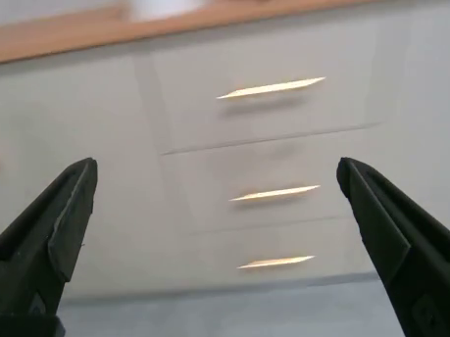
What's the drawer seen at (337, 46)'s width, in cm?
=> 19.8 cm
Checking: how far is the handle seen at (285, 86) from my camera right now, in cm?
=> 52.3 cm
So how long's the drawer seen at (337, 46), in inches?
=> 15.1 in
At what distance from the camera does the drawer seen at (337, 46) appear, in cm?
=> 48.8 cm
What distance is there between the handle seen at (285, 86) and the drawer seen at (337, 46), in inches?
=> 3.7 in
